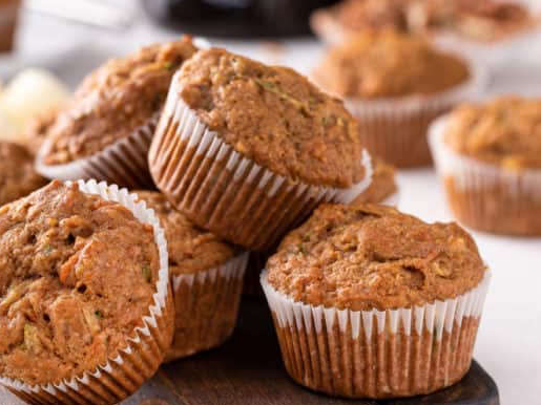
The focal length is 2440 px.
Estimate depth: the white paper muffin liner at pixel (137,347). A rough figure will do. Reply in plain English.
The estimated depth of the white paper muffin liner at pixel (137,347) from the camera is 79 cm.
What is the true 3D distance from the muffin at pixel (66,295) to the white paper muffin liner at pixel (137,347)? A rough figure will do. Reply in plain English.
Measured in 3D, the distance from the muffin at pixel (66,295) to the white paper muffin liner at pixel (137,347) is 3 cm.
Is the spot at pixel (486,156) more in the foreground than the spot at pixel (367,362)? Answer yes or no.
No
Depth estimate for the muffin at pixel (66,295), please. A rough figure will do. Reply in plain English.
From the lens, the muffin at pixel (66,295) is about 78 cm away.
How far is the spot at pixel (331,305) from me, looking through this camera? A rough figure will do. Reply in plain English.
Measured from the camera, the spot at pixel (331,305) is 80 cm away.
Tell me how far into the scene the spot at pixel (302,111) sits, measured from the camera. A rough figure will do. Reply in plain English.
Seen from the camera, the spot at pixel (302,111) lies at a depth of 84 cm.
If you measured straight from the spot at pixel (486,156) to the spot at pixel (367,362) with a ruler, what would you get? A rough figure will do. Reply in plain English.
Taking depth into account, the spot at pixel (486,156) and the spot at pixel (367,362) are 23 cm apart.
